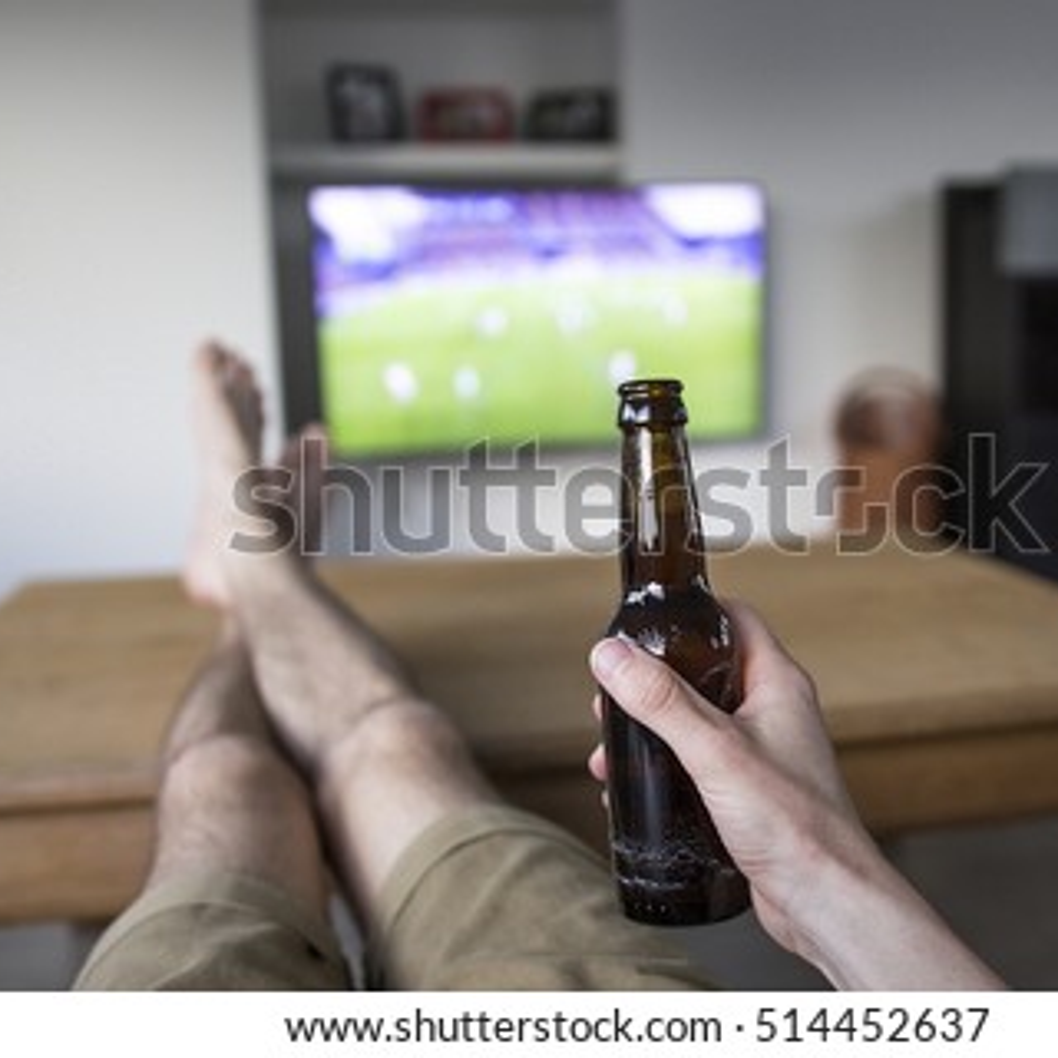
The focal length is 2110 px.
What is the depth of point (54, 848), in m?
1.527
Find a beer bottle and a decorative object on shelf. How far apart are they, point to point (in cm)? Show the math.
Beer bottle: pixel (695, 646), depth ≈ 87.9 cm
Decorative object on shelf: pixel (467, 117), depth ≈ 455.5 cm
Gap in the image plane ≈ 101.7 cm
Depth gap = 455.5 − 87.9 = 367.6 cm
Distance = √(gap in the image plane² + depth gap²) = √(101.7² + 367.6²) = 381.4 cm
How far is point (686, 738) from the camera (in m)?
0.869
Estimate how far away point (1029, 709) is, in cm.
121.0
